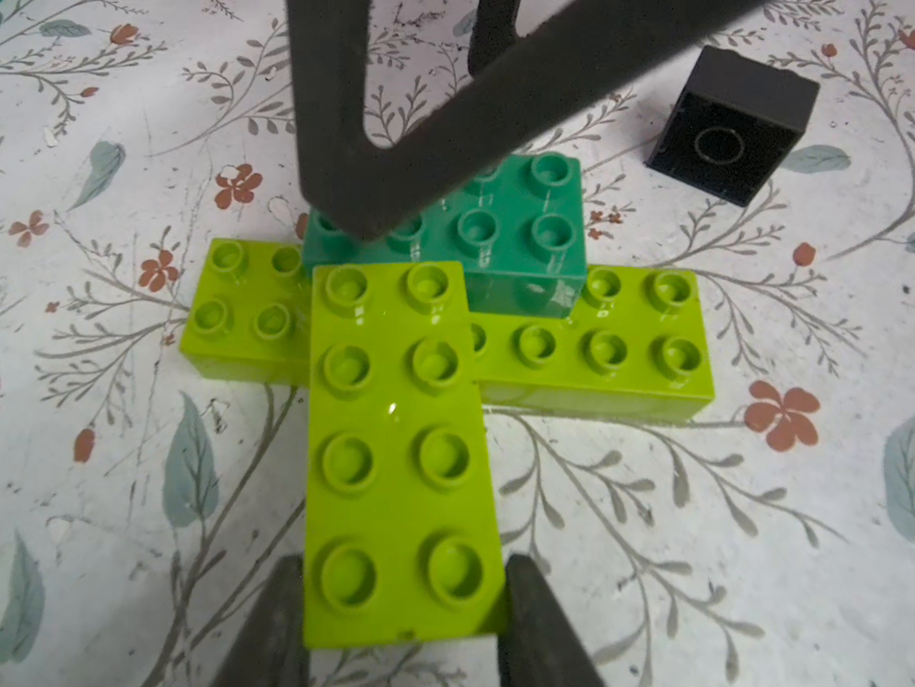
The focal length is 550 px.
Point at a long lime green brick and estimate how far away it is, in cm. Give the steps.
Location: (622, 358)
Endpoints: (589, 413), (599, 267)
Span in pixels = √((599 − 589)² + (413 − 267)²) = 146 px
Real span ≈ 3.3 cm
Distance = focal length × real span / span in pixels = 550 × 3.3 / 146 = 12.4 cm
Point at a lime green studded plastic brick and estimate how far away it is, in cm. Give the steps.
Location: (404, 569)
Endpoints: (309, 457), (486, 452)
Span in pixels = √((486 − 309)² + (457 − 452)²) = 177 px
Real span ≈ 3.0 cm
Distance = focal length × real span / span in pixels = 550 × 3.0 / 177 = 9.3 cm
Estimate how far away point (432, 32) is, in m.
0.205
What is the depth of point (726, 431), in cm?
13.4
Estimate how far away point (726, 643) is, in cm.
11.5
